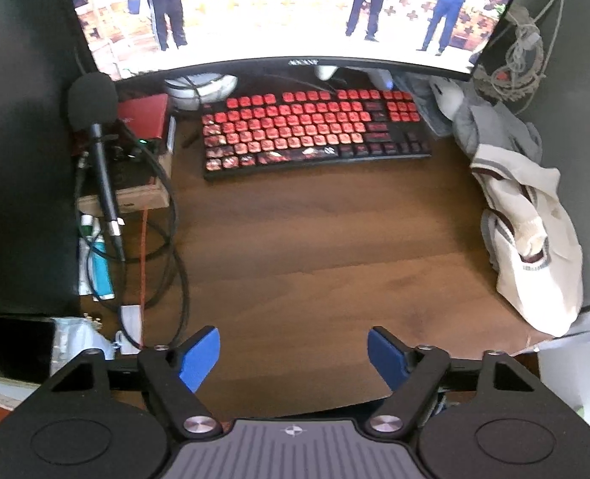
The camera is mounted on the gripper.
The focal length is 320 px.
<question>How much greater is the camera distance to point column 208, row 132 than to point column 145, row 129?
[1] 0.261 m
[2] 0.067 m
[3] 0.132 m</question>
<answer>2</answer>
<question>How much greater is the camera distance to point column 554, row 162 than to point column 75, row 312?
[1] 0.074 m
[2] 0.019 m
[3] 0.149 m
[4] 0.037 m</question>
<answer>1</answer>
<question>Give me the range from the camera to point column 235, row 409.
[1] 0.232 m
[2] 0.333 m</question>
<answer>2</answer>
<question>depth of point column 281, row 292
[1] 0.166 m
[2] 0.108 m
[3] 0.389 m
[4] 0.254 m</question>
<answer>3</answer>
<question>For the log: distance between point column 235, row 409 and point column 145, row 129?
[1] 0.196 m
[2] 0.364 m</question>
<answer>2</answer>
